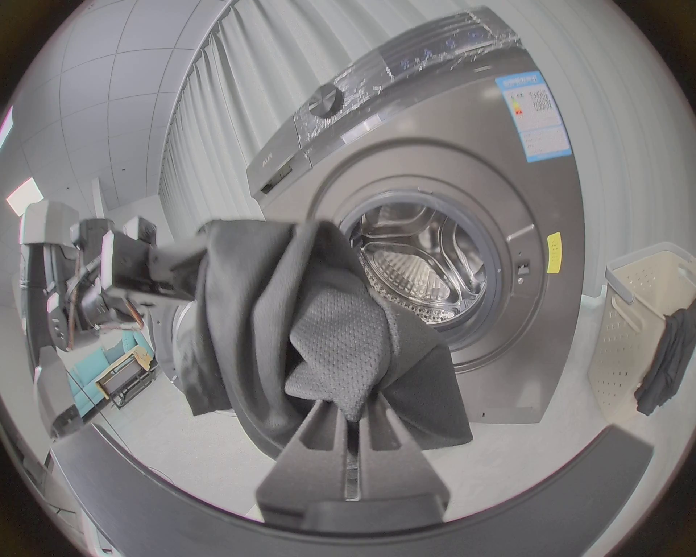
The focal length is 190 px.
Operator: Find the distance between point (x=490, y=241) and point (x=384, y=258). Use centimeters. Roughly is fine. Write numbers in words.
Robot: forty-five centimetres
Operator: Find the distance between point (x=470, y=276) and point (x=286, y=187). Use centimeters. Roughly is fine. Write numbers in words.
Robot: fifty-seven centimetres
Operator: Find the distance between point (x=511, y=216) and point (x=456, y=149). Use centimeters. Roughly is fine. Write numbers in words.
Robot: eleven centimetres
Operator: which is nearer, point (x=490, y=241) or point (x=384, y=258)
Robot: point (x=490, y=241)
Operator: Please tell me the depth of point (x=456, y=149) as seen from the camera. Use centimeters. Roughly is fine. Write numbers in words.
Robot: nineteen centimetres
